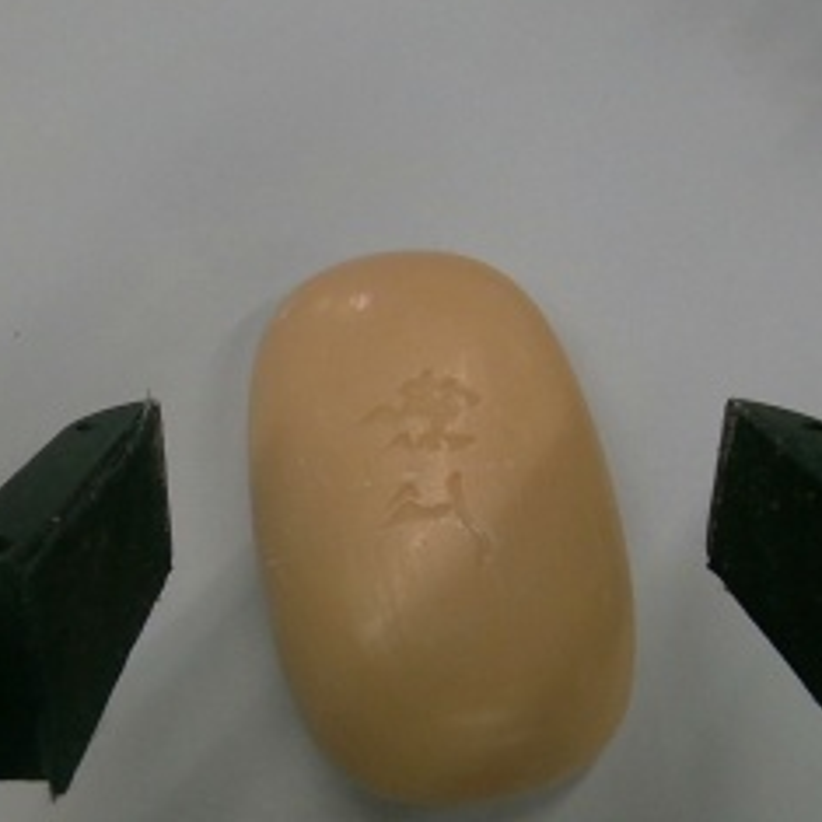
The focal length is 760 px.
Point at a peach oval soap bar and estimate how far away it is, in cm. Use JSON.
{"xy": [435, 512], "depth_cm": 11.4}
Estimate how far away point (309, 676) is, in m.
0.113
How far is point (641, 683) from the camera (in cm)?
12.7
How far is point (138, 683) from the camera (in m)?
0.128
